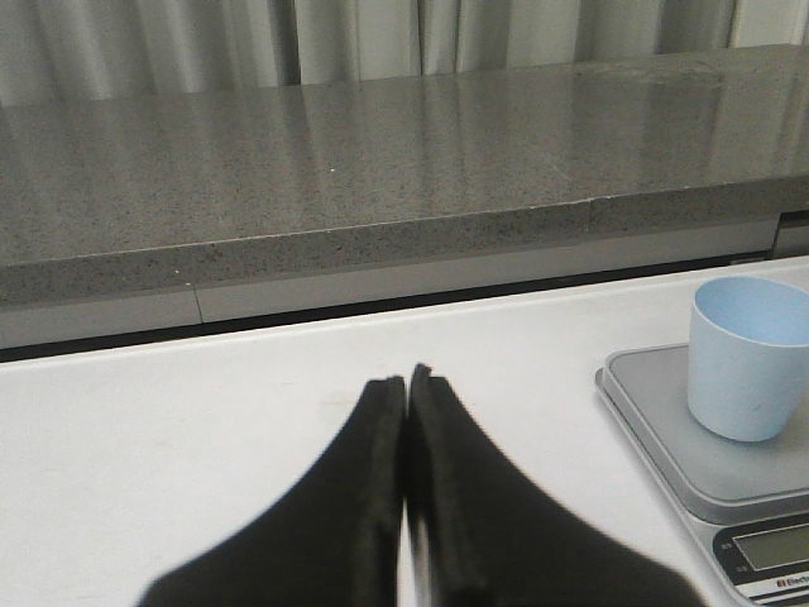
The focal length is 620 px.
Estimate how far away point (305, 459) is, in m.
0.439
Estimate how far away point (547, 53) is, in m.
1.165
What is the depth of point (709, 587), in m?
0.341
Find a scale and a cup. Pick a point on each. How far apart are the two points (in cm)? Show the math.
Scale: pixel (740, 493), depth: about 35.8 cm
Cup: pixel (748, 348), depth: about 34.5 cm
Gap across the image: about 8.5 cm
Depth gap = 35.8 - 34.5 = 1.3 cm
Total distance = sqrt(gap across the image^2 + depth gap^2) = sqrt(8.5^2 + 1.3^2) = 8.6 cm
